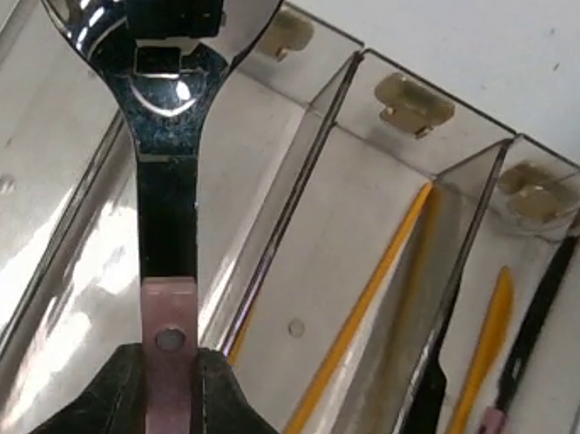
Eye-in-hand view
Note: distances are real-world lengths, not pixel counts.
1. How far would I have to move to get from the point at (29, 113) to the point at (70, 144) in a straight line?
about 0.024m
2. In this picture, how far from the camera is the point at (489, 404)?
about 0.356m
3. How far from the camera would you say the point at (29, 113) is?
about 0.315m
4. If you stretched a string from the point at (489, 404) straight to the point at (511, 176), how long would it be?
about 0.118m
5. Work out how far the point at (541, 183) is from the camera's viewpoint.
about 0.344m
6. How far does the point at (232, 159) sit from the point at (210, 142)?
about 0.014m
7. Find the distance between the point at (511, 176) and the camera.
about 0.348m
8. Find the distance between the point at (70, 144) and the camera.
about 0.318m
